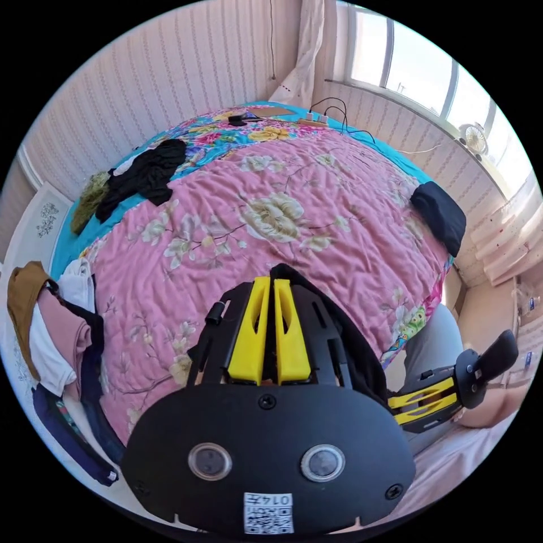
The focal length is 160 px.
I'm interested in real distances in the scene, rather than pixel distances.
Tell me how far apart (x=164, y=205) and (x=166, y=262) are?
0.737 feet

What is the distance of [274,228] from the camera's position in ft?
1.271

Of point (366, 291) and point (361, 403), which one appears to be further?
point (366, 291)

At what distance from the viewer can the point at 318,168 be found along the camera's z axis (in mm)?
470

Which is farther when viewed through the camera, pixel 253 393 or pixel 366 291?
pixel 366 291

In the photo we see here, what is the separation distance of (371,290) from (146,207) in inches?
29.33

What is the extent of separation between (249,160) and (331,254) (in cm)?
44.5

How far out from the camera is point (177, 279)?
1.114ft

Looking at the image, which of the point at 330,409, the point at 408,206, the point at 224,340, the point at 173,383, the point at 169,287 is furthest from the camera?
the point at 408,206

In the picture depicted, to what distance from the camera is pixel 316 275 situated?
33.2 cm

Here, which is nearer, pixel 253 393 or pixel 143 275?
pixel 253 393

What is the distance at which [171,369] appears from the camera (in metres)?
0.257

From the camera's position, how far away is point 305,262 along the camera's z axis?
34.2cm

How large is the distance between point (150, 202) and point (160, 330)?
47.3 cm

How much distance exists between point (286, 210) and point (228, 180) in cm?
22.3

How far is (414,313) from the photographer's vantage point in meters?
0.301

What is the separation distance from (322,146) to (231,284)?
695mm

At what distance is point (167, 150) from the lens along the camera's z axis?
20.91 inches

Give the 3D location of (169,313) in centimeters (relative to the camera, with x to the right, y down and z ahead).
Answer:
(-22.7, 8.0, 30.5)

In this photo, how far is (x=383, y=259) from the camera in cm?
34.3

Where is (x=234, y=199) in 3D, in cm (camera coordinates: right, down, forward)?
(-11.0, -22.3, 42.1)

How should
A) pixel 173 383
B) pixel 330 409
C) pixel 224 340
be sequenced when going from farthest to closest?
pixel 173 383
pixel 224 340
pixel 330 409

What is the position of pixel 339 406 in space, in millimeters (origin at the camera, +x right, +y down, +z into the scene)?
(24, 46, 43)
